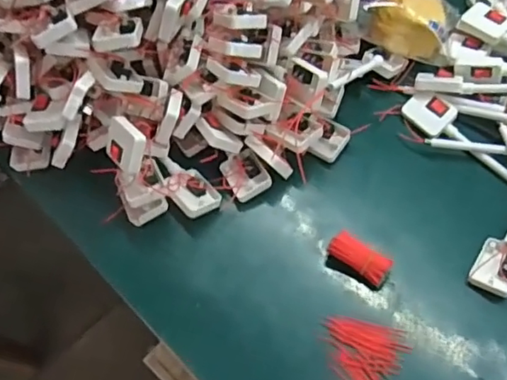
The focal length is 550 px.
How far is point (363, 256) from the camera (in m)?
0.492
